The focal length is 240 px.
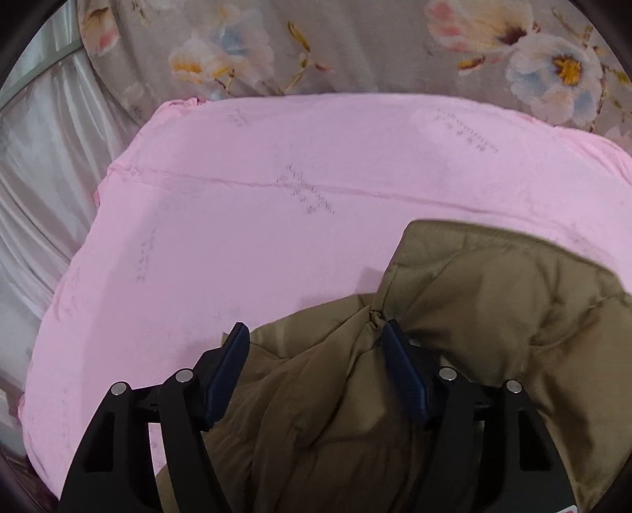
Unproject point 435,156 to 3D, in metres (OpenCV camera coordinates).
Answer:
(0.135, -0.124, 0.237)

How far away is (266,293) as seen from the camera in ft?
0.672

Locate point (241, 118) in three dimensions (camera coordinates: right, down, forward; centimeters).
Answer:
(-13.4, -25.8, 35.9)

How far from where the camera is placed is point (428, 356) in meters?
0.086

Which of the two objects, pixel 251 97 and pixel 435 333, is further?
pixel 251 97

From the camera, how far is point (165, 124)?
1.322 feet

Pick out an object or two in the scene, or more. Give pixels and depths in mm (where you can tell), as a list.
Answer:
- grey flowered bedcover (356, 51)
- olive-brown padded jacket (474, 316)
- pink sheet (277, 178): 279 mm

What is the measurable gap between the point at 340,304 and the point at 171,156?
378 mm

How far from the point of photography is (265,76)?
0.364 metres

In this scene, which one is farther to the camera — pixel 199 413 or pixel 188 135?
pixel 188 135

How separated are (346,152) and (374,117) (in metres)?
0.090

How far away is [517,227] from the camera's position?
0.585ft

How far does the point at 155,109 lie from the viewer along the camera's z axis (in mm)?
437

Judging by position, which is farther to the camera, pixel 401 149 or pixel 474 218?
pixel 401 149

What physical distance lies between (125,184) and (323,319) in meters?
0.455

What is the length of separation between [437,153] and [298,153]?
17.2cm

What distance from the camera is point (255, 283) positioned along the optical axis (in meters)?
0.213

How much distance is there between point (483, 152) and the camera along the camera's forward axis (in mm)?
220
